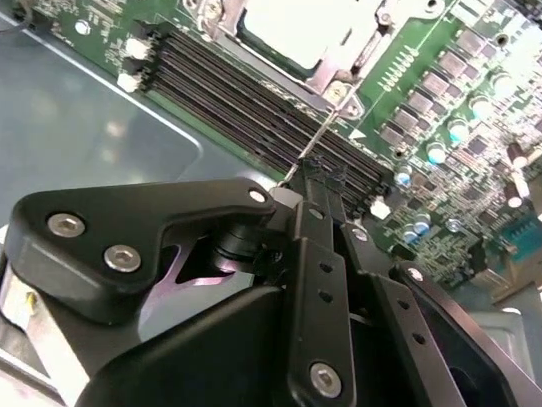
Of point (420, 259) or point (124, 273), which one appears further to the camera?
point (420, 259)

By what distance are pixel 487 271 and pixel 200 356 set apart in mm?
178

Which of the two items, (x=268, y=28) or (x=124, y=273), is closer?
(x=124, y=273)

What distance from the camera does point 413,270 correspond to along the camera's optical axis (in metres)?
0.119

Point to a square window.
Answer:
(340, 59)

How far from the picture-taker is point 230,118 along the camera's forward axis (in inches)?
8.65

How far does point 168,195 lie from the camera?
0.094m

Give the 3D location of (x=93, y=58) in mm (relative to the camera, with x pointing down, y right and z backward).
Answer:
(-82, -101, -229)

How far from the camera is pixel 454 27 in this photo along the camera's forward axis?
16.3 cm

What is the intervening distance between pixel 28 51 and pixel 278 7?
0.139 m

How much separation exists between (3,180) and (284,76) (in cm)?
13.0

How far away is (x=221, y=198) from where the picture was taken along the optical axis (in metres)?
0.102

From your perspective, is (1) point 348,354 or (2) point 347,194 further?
(2) point 347,194

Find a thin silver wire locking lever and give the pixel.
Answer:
(311, 145)

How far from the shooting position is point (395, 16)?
16.4 centimetres

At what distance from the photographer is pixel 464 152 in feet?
0.624

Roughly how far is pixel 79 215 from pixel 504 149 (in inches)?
7.23

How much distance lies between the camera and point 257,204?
10.8cm

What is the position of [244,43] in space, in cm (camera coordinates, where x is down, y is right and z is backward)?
(-7.6, -1.2, -18.9)
